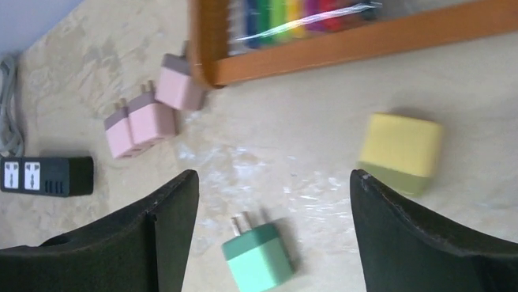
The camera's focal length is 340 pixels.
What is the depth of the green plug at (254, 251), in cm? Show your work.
Real size ≈ 4.5 cm
Edges: (228, 263), (280, 240)
Size in pixels = √((280 − 228)² + (263 − 240)²) = 57 px
Distance from the camera = focal length × real size / size in pixels = 340 × 4.5 / 57 = 26.8 cm
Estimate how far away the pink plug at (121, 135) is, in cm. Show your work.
Real size ≈ 4.9 cm
Edges: (112, 114), (131, 156)
Size in pixels = √((131 − 112)² + (156 − 114)²) = 46 px
Distance from the camera = focal length × real size / size in pixels = 340 × 4.9 / 46 = 36.2 cm
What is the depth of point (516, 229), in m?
0.191
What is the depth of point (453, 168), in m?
0.209
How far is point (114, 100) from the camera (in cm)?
40.4
